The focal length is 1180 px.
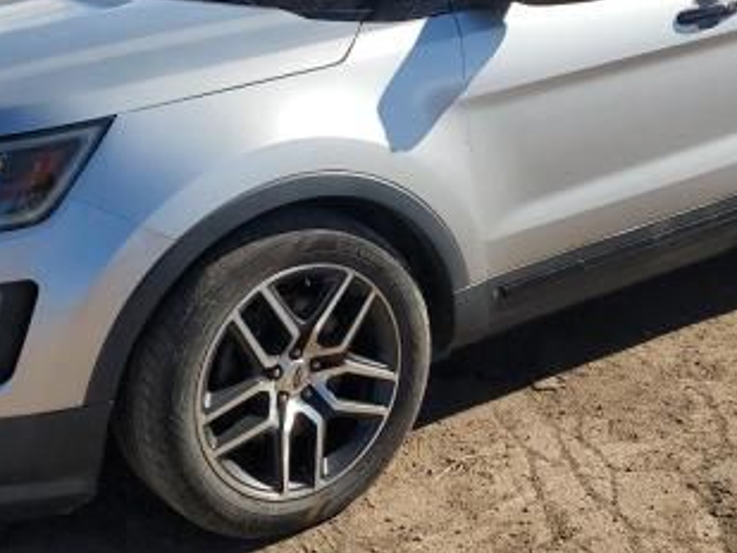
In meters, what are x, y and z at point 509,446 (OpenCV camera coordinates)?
(0.41, 0.49, 3.48)

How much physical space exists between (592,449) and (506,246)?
26.1 inches

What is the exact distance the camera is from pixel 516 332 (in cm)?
422

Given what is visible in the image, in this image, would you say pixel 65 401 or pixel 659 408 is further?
pixel 659 408

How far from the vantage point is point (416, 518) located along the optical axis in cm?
317

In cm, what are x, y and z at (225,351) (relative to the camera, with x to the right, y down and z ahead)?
(-35, 18, 290)

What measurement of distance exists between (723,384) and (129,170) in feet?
7.01

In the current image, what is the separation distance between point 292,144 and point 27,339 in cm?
73

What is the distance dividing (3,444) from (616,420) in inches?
71.5

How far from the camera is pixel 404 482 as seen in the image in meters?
3.34

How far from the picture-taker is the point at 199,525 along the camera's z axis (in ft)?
9.76

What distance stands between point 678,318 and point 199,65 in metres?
2.26

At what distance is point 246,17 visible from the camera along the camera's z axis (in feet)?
10.1

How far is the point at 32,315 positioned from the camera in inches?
101

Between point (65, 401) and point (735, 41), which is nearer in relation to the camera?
point (65, 401)

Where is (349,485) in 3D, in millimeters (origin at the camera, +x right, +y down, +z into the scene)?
(-49, 541, 3154)

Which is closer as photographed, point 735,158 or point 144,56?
point 144,56

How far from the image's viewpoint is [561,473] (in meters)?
3.34

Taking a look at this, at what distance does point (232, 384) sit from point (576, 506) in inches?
38.5

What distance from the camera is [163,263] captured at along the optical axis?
8.64ft

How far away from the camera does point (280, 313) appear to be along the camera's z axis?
2.90 metres
